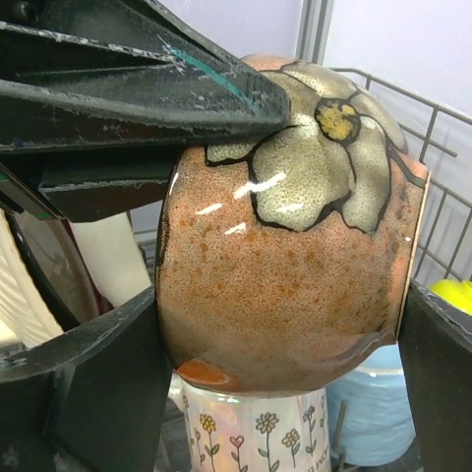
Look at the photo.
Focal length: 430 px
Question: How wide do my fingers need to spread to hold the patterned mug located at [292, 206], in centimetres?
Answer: 6.8 cm

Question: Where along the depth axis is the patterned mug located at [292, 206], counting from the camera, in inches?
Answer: 4.1 in

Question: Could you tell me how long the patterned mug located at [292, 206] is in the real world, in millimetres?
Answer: 98 mm

